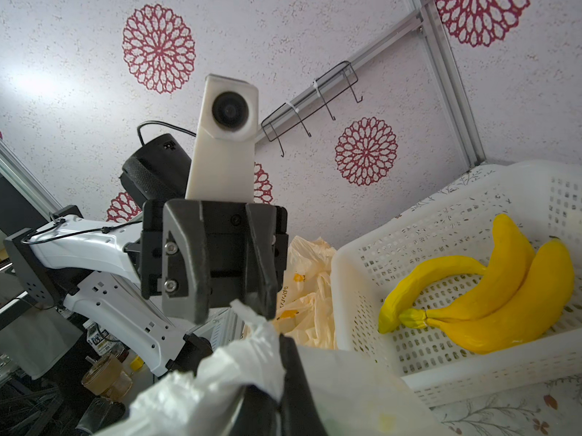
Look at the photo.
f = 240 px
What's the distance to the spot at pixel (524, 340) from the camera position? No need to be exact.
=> 28 cm
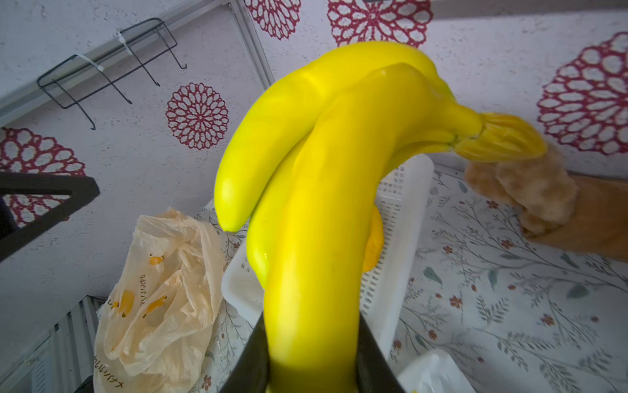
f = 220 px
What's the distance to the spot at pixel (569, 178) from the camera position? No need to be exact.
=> 28 cm
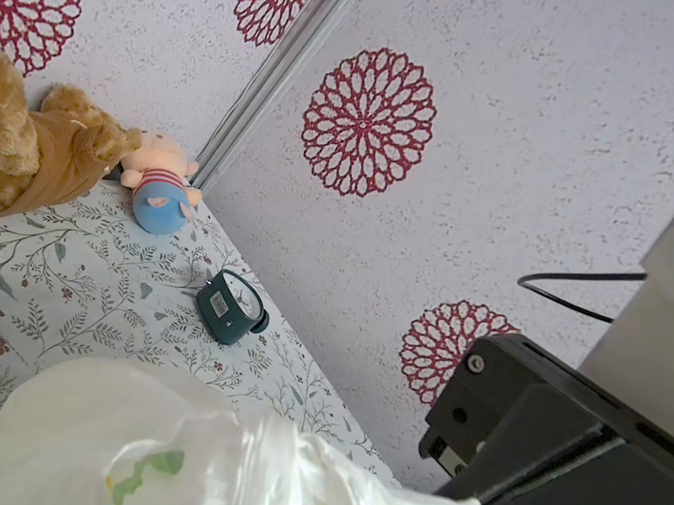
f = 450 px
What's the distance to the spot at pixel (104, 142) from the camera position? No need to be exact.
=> 44 cm
